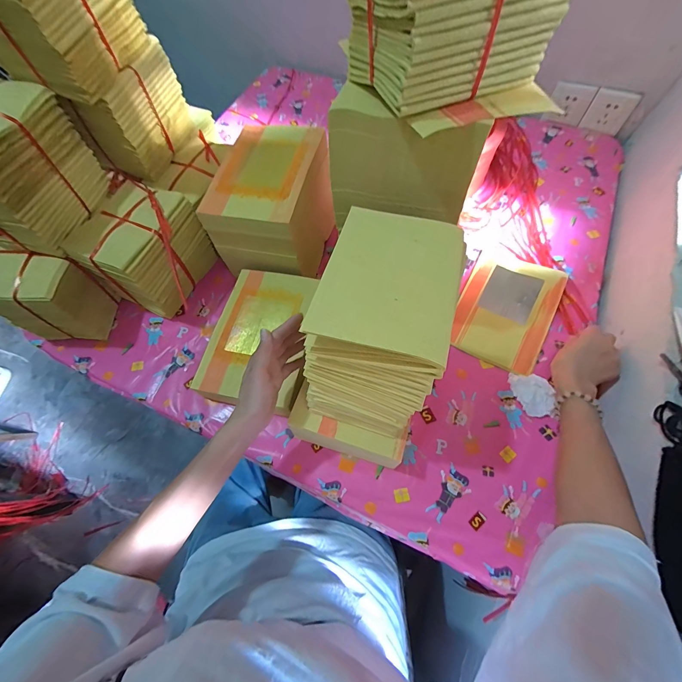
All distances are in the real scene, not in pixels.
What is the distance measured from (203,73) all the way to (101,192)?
450 mm

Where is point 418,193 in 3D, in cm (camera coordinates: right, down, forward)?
(9.0, -17.1, 36.1)

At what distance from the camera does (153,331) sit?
585 millimetres

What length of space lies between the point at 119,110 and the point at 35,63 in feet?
0.299

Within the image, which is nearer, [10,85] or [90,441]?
[10,85]

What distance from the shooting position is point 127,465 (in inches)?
47.82

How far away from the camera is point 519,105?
0.308m

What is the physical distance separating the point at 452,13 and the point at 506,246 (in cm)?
46.2

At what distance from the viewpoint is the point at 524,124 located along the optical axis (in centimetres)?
78.0

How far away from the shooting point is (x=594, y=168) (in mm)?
709

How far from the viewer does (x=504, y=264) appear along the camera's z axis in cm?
61.3

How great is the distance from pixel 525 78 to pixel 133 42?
1.759ft

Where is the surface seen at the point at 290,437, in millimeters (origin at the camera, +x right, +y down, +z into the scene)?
(-81, 153, 495)

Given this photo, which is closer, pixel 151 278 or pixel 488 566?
pixel 488 566

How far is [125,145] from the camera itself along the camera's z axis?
0.494 m

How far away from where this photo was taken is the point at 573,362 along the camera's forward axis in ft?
1.447

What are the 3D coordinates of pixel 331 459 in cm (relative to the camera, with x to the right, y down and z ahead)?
(-1.4, 18.3, 48.1)

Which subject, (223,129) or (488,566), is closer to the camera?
(488,566)

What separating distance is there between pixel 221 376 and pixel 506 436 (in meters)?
0.455

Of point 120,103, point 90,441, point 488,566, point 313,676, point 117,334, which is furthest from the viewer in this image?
point 90,441

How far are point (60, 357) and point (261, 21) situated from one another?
0.901 meters

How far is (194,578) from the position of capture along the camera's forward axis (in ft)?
1.716

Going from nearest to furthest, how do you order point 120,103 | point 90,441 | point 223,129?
point 120,103 → point 223,129 → point 90,441
